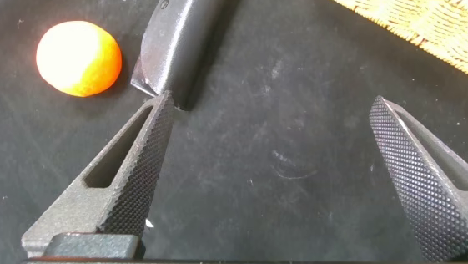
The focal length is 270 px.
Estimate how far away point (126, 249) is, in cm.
7.0
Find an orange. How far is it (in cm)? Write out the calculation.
Location: (78, 50)
Opposite edges: (62, 91), (95, 25)
Apparent span = √((95 − 62)² + (91 − 25)²) = 74 px
Real span ≈ 7.3 cm
Depth = focal length × real span / apparent span = 270 × 7.3 / 74 = 26.6 cm
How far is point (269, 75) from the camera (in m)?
0.25
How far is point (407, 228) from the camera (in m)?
0.20
